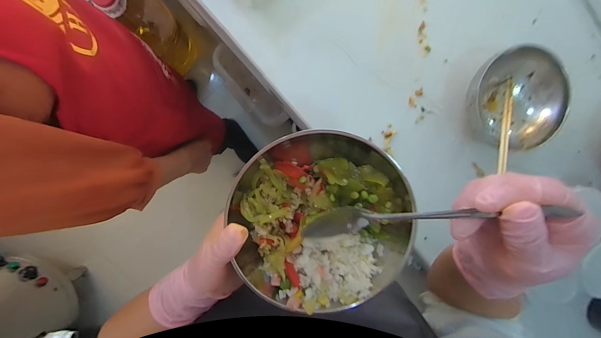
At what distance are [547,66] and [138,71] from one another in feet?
2.148

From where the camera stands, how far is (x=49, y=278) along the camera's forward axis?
3.502 feet

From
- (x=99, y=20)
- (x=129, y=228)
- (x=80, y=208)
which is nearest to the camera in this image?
(x=80, y=208)

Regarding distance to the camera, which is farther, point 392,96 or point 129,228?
point 129,228

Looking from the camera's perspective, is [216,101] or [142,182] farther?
[216,101]

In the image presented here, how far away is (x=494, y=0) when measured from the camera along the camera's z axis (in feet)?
1.642

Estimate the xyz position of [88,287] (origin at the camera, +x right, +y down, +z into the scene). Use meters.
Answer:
(-0.975, 0.544, 1.280)

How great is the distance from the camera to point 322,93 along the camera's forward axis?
1.620 ft

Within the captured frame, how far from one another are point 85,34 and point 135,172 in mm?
181

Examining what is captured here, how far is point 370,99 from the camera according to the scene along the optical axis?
0.498 metres

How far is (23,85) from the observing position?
25.6cm

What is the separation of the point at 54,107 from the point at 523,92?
2.310ft

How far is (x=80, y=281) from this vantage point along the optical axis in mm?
1230

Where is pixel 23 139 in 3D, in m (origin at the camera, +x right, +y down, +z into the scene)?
(-0.248, -0.026, 0.249)

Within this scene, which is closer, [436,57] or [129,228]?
[436,57]

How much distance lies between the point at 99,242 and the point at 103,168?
136.5 cm

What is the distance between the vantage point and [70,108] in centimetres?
32.7

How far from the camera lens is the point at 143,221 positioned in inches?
61.36

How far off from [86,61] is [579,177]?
88.8 centimetres

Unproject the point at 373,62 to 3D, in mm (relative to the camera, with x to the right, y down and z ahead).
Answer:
(128, -187, 489)

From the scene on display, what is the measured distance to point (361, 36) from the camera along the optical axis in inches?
18.93

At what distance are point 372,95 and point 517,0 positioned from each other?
31.1cm

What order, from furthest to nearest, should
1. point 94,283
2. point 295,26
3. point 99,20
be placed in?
point 94,283 > point 295,26 > point 99,20
